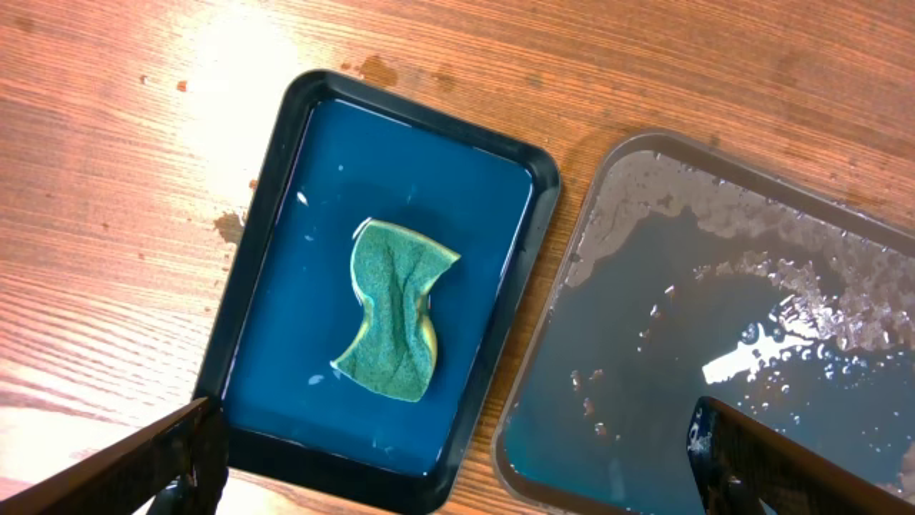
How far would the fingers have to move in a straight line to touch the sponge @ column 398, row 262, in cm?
22.2 cm.
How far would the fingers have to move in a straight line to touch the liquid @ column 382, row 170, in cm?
26.3 cm.
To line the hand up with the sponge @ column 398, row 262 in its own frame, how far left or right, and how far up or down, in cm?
Left by 4.0 cm; down by 6.7 cm.
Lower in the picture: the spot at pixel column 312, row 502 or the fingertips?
The spot at pixel column 312, row 502.
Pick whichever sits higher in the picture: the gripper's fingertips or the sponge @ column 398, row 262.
The sponge @ column 398, row 262.
